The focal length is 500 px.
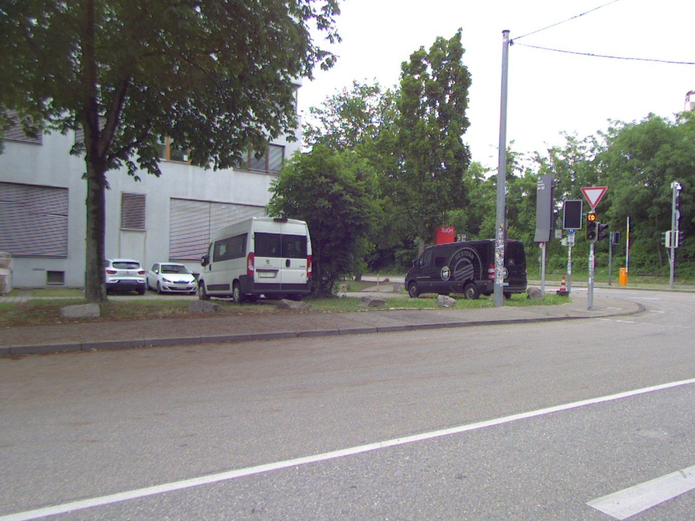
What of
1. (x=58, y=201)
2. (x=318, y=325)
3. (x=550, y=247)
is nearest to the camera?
(x=318, y=325)

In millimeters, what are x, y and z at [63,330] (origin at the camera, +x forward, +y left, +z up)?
(9086, 5164, -1234)

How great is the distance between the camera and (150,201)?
2768 centimetres

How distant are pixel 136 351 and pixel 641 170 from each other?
133 feet

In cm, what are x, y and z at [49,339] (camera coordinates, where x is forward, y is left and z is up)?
(822, 492, -125)

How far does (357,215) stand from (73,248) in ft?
55.1

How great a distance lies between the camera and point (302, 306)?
44.3 feet

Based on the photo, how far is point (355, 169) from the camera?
61.0ft

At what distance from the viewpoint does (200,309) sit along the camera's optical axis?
12153 millimetres

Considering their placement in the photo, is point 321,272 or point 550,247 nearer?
point 321,272

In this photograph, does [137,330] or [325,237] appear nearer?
[137,330]

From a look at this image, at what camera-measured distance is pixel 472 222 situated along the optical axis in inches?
2473

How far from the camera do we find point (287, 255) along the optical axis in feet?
47.8

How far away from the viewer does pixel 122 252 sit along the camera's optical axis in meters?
27.0

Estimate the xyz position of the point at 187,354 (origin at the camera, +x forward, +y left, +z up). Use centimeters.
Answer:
(807, 259, -146)

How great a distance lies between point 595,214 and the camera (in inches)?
1898

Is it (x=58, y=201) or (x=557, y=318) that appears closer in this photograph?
(x=557, y=318)

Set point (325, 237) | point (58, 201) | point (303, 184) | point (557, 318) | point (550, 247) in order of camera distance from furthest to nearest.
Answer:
point (550, 247) > point (58, 201) > point (325, 237) > point (303, 184) > point (557, 318)

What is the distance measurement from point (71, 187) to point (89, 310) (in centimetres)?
1766

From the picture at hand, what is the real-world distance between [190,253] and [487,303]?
18552mm

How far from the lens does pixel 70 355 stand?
7719mm

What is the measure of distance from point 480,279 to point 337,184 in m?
6.39

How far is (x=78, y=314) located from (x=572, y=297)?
17.3 m
